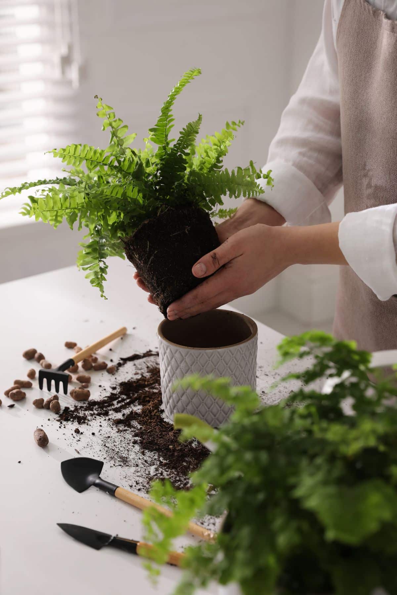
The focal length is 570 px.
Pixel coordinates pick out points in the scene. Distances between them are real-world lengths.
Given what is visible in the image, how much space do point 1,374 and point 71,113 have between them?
4.98 ft

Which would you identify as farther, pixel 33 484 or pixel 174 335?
pixel 174 335

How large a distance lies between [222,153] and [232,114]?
6.11 ft

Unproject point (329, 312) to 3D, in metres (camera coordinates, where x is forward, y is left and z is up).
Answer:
(3.02, -0.69, -0.08)

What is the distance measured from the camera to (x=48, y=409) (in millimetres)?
964

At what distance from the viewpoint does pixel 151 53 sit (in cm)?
236

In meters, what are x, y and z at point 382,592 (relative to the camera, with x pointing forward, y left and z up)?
(0.34, -0.11, -0.18)

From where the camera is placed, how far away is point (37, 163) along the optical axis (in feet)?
7.55

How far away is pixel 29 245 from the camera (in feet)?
7.75

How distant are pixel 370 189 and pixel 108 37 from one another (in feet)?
5.22

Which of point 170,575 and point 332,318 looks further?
point 332,318

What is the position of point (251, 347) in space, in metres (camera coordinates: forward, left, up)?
(0.88, -0.08, -0.08)

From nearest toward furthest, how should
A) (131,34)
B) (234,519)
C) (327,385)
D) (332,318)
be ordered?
(234,519) → (327,385) → (131,34) → (332,318)

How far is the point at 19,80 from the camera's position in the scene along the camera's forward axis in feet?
7.09

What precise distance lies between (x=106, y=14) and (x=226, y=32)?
0.57 metres

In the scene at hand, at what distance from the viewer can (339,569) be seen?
333 mm

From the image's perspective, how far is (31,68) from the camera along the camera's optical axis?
225 centimetres

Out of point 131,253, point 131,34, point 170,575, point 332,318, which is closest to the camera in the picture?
point 170,575

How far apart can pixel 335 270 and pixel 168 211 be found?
2139mm

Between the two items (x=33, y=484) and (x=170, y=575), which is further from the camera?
(x=33, y=484)

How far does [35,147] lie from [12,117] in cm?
14

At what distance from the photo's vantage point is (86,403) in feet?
3.21

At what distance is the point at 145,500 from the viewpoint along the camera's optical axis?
0.73 metres
